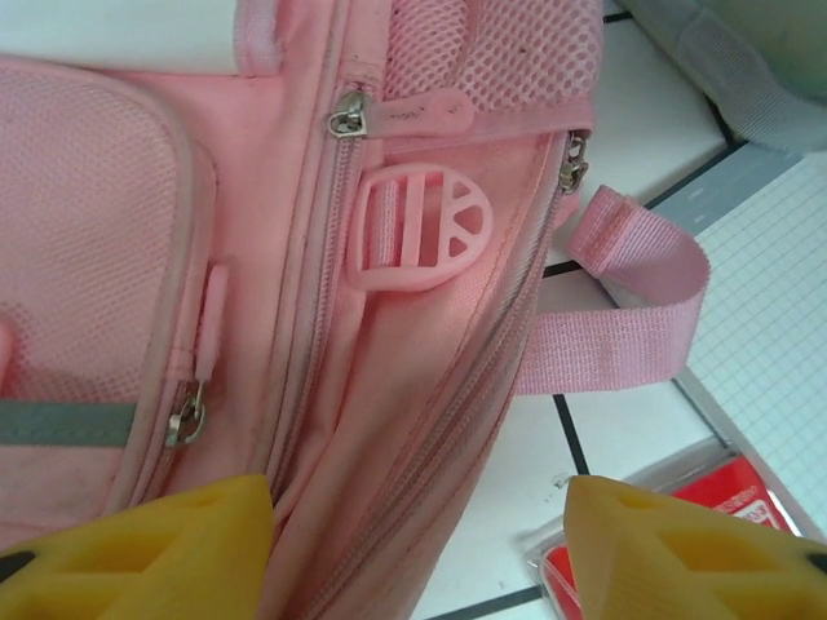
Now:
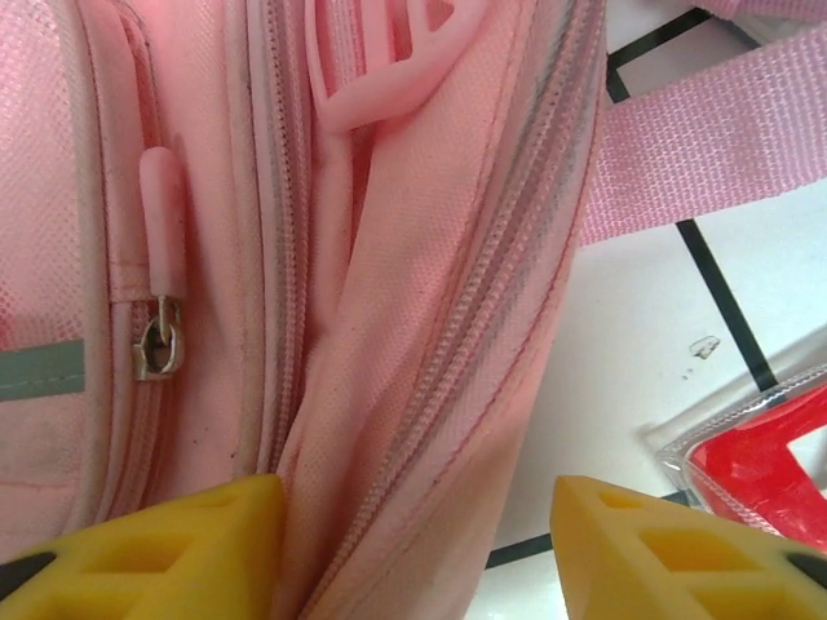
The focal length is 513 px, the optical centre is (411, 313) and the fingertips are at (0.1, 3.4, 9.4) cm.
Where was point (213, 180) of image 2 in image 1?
[259, 300]
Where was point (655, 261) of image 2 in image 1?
[538, 417]
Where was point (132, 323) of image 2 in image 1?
[174, 397]
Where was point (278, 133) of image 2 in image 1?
[323, 282]
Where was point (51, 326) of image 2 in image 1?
[89, 386]
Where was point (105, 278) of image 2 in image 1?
[166, 359]
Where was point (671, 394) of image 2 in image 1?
[537, 511]
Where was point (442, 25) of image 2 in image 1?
[457, 255]
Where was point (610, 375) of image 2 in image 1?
[500, 492]
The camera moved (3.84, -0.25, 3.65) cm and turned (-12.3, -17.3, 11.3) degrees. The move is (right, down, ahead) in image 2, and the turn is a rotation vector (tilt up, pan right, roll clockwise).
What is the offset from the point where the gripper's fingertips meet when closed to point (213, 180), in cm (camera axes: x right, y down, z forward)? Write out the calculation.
Same point in image 1: (259, 300)
Lens distortion: small
Without the rotation = (259, 300) rotated by (12.3, 17.3, -11.3) degrees = (406, 205)
Shift in x = 406 − 213 = 193 px
Pixels from centre = 406 − 411 = -5 px
Depth = (focal length × move right − pixels from centre × move ahead) ÷ shift = (513 × 3.84 − (-5) × 3.65) ÷ 193 = (1969.92 − (-18.25)) ÷ 193 = 1988.17 ÷ 193 = 10.3 cm
Right of the camera = (x − centre x) × depth ÷ focal length = (213 − 411) × 10.3 ÷ 513 = -4.0 cm
Down from the camera = (y − centre y) × depth ÷ focal length = (180 − 313) × 10.3 ÷ 513 = -2.7 cm
From the fingertips = (right, down, depth) − fingertips = (-4.0, -2.7, 10.3) − (0.1, 3.4, 9.4) = (-4.1, -6.1, 0.9) cm
Between the fingers? no
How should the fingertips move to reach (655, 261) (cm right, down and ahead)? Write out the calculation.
Same point in image 1: (538, 417)
Lens distortion: small
Without the rotation = (538, 417) rotated by (12.3, 17.3, -11.3) degrees = (727, 265)
Shift in x = 727 − 655 = 72 px
Pixels from centre = 727 − 411 = 316 px
Depth = (focal length × move right − pixels from centre × move ahead) ÷ shift = (513 × 3.84 − 316 × 3.65) ÷ 72 = (1969.92 − 1153.4) ÷ 72 = 816.52 ÷ 72 = 11.3 cm
Right of the camera = (x − centre x) × depth ÷ focal length = (655 − 411) × 11.3 ÷ 513 = 5.4 cm
Down from the camera = (y − centre y) × depth ÷ focal length = (261 − 313) × 11.3 ÷ 513 = -1.1 cm
From the fingertips = (right, down, depth) − fingertips = (5.4, -1.1, 11.3) − (0.1, 3.4, 9.4) = (5.3, -4.5, 1.9) cm
Between the fingers? no
